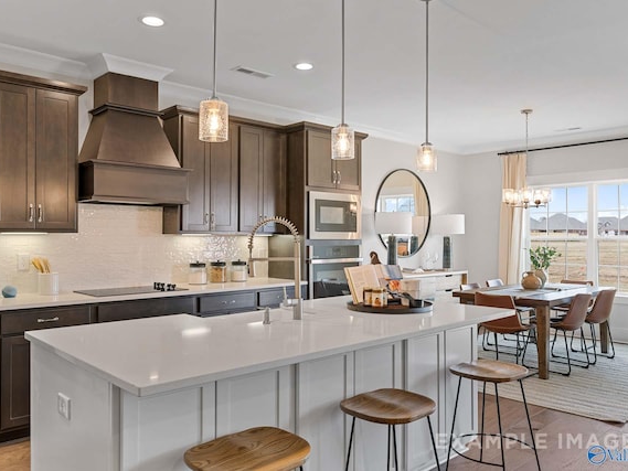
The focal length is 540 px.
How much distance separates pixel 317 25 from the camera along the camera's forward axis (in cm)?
355

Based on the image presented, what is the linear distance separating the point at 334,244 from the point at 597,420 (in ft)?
9.17

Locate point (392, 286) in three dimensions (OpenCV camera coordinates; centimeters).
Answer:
(46, 30, 316)

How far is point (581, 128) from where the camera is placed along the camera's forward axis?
6799 mm

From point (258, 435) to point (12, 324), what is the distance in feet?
7.60

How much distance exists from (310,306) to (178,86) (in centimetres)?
263

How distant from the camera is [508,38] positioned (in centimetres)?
379

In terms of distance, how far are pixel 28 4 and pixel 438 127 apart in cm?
487

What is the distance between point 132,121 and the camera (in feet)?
14.1

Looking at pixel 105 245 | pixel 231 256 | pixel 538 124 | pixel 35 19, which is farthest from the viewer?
pixel 538 124

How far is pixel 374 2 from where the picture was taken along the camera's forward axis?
323 cm

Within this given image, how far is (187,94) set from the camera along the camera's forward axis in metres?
4.97

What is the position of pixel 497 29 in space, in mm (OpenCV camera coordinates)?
(1228, -1385, 3627)

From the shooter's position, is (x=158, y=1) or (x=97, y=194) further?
(x=97, y=194)

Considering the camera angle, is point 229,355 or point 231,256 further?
point 231,256

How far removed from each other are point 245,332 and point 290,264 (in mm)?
3033

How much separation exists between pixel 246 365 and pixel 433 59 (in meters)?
3.22

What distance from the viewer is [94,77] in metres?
4.36

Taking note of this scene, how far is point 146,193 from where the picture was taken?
169 inches

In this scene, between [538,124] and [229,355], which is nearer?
[229,355]

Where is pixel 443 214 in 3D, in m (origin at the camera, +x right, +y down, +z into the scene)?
(1.88, -0.31, 7.87)

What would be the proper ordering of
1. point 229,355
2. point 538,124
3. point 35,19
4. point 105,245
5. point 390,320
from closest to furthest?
point 229,355 → point 390,320 → point 35,19 → point 105,245 → point 538,124

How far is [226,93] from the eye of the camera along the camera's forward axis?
514 cm
